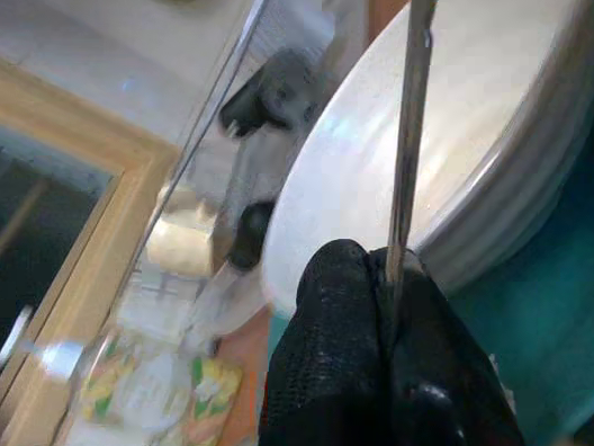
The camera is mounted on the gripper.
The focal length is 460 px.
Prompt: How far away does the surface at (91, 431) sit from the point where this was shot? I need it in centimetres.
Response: roughly 44.7 centimetres

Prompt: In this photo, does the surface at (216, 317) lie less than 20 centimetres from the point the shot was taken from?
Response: no

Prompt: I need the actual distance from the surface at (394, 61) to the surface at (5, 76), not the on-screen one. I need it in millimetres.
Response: roughly 620 millimetres

